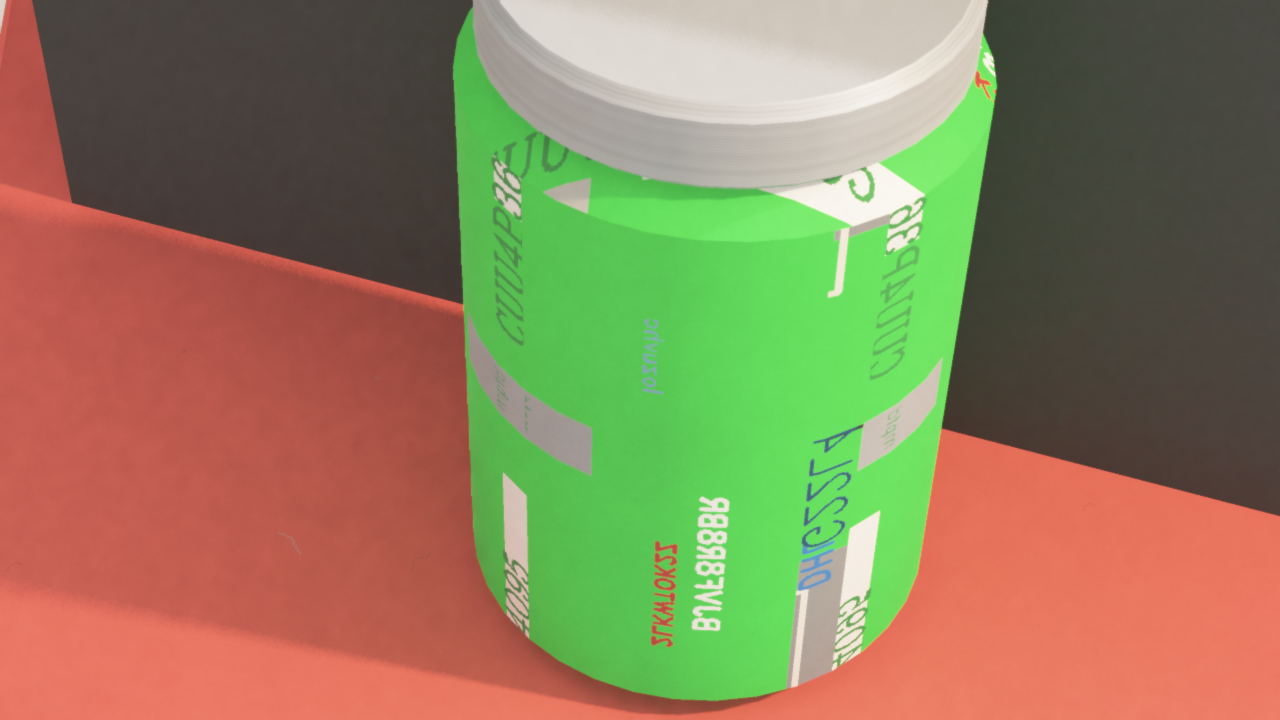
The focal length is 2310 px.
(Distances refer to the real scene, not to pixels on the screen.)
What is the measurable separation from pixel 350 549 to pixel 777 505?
3.85 inches

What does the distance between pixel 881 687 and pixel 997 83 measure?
0.106 m

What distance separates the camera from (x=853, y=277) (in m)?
0.329

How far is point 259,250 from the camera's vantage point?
0.478 metres

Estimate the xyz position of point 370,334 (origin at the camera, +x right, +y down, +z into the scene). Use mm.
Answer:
(-54, -5, 461)

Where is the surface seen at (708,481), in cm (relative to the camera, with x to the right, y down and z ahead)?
(1.0, 1.9, 35.3)

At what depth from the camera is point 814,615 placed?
0.382 meters

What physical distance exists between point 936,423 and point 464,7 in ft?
0.377

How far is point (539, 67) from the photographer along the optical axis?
316 mm

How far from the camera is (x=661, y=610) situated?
37.5 centimetres

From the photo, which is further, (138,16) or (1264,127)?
(138,16)

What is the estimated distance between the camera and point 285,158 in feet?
1.500

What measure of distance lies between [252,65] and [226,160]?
2.7 centimetres

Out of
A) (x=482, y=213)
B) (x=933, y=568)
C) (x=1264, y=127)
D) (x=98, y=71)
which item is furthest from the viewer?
(x=98, y=71)

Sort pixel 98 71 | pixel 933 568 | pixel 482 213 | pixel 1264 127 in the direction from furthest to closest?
pixel 98 71 → pixel 933 568 → pixel 1264 127 → pixel 482 213

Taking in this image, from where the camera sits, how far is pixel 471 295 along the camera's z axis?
0.363 meters

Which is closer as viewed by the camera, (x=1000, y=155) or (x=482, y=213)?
(x=482, y=213)

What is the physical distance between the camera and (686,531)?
0.361 metres

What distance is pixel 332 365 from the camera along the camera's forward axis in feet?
1.492

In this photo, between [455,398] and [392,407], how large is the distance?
1.2 centimetres

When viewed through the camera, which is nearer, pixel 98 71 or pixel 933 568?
pixel 933 568

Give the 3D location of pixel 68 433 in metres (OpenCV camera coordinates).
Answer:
(-0.109, 0.014, 0.440)

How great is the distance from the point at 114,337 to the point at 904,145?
0.651ft
